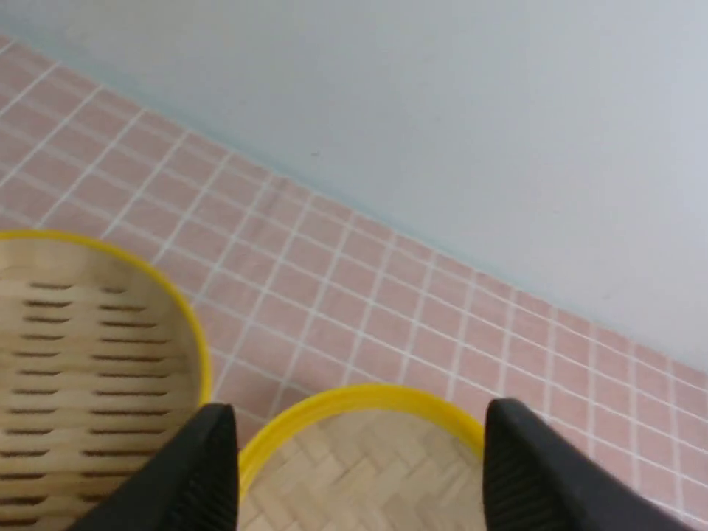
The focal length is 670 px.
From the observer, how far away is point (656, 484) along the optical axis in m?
0.612

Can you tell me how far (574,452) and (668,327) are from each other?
67.5 centimetres

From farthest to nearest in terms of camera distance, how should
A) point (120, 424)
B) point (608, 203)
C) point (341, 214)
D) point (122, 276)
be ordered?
1. point (341, 214)
2. point (608, 203)
3. point (122, 276)
4. point (120, 424)

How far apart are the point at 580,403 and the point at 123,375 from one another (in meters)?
0.417

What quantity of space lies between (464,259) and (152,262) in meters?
0.322

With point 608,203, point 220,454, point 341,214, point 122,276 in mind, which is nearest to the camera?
point 220,454

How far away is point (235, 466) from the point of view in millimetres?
117

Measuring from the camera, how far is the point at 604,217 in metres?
0.632

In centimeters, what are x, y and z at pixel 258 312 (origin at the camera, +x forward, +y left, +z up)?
(57.5, 8.3, -4.1)

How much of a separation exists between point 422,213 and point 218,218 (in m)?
0.205

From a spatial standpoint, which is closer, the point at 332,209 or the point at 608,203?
the point at 608,203

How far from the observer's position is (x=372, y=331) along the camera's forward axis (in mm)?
605

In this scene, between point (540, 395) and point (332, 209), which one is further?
point (332, 209)

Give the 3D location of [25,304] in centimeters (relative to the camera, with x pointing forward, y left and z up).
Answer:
(47.8, 23.7, -2.9)

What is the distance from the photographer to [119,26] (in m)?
0.633

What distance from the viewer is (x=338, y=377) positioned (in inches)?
22.16

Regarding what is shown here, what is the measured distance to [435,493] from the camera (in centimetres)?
47.8

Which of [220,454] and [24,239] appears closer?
[220,454]

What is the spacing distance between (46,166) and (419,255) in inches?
14.31

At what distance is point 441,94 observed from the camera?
1.934 feet

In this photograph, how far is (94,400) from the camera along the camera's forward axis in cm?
45.4

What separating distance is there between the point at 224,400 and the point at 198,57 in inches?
12.83

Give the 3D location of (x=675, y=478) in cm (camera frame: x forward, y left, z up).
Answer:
(62.5, -29.5, -19.6)
